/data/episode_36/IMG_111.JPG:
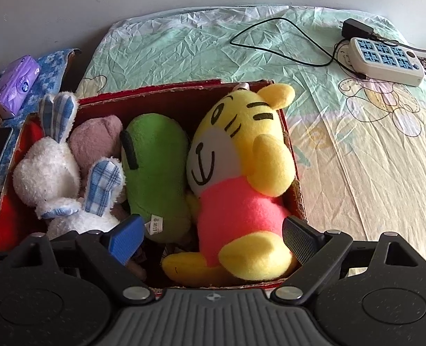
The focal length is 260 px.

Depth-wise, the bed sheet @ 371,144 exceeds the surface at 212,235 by 5.8 in.
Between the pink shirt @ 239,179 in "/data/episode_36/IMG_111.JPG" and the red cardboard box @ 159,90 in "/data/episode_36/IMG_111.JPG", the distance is 5.1 in.
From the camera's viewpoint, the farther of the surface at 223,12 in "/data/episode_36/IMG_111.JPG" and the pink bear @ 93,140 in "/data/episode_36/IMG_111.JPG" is the surface at 223,12 in "/data/episode_36/IMG_111.JPG".
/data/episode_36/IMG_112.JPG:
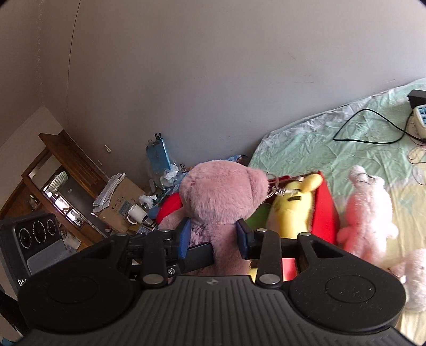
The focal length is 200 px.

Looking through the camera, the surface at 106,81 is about 40.5 in away.
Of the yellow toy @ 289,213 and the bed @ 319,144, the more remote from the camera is the bed.
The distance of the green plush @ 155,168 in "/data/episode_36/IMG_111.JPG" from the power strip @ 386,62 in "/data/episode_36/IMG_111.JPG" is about 18.7 in.
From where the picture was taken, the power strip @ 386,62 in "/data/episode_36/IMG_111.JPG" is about 15.5 in away.
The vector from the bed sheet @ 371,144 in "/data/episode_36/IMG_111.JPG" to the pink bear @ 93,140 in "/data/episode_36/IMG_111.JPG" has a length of 15.5 in.
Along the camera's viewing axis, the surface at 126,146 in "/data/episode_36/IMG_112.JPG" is 59.1 in out.
